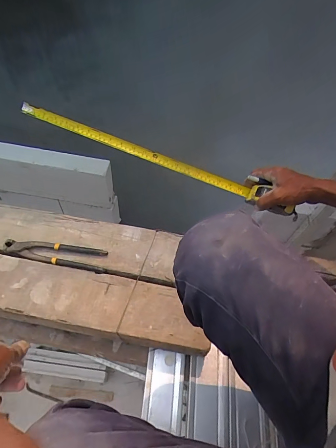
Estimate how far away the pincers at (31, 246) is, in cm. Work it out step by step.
Edges: (0, 249), (105, 270)
True size ≈ 23.3 cm
Size in the image = sqrt((105 - 0)^2 + (270 - 249)^2) = 107 px
Focal length ≈ 300 px
Distance from the camera = focal length * true size / size in the image = 300 * 23.3 / 107 = 65.3 cm
